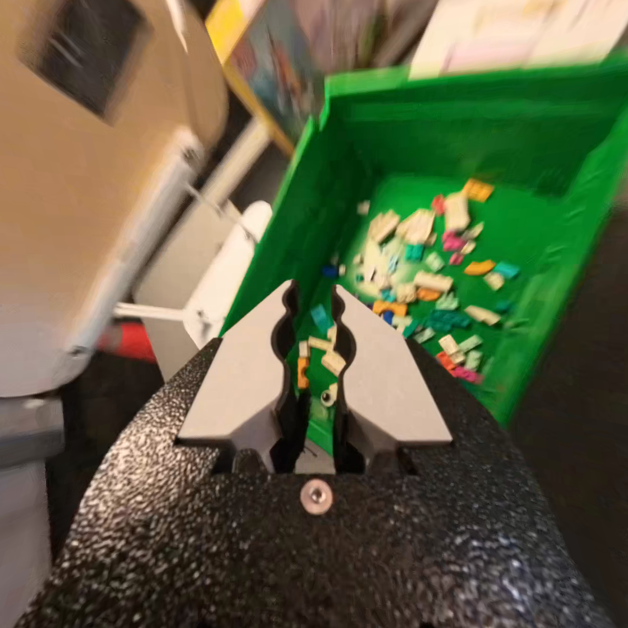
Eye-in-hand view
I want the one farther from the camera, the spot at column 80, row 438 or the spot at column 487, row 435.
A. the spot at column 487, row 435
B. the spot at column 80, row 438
B. the spot at column 80, row 438

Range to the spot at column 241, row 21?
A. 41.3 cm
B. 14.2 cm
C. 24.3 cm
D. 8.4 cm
C. 24.3 cm

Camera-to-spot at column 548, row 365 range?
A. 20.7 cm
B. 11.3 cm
A. 20.7 cm

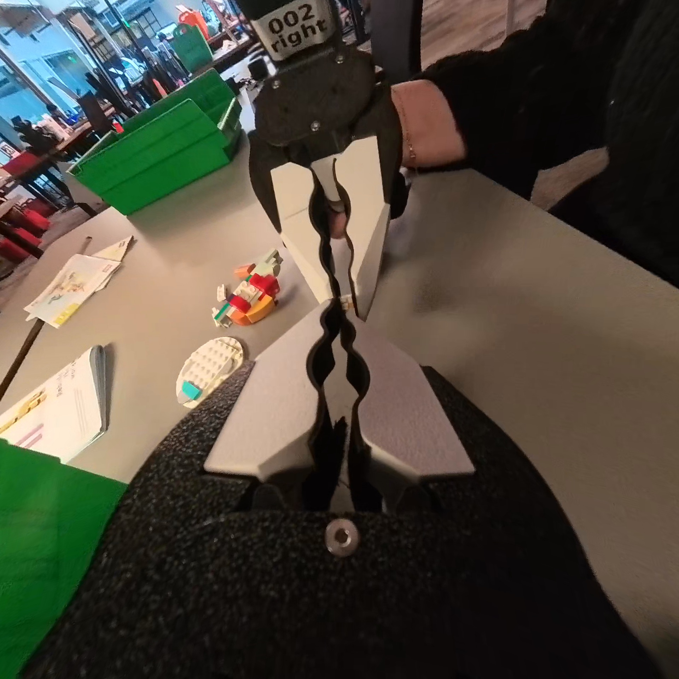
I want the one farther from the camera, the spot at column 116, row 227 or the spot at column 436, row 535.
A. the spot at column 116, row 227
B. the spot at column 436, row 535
A. the spot at column 116, row 227

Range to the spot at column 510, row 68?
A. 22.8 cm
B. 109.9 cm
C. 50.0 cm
A. 22.8 cm

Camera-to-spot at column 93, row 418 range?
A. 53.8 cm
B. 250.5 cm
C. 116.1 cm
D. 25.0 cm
D. 25.0 cm

